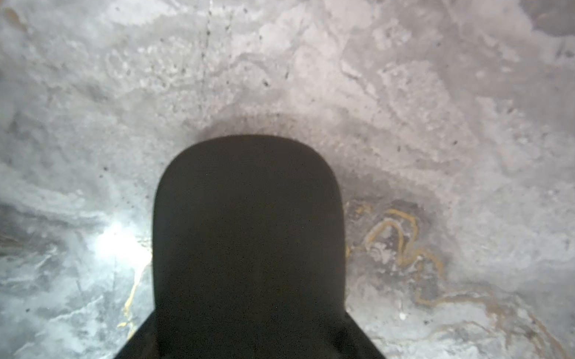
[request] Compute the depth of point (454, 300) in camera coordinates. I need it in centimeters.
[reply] 11.7 centimeters
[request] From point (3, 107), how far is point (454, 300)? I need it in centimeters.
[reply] 17.6 centimeters
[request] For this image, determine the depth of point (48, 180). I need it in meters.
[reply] 0.069 meters
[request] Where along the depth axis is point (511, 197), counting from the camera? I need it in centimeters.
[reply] 10.8 centimeters
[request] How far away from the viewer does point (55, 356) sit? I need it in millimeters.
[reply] 86 millimeters
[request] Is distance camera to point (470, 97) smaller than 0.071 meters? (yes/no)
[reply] no
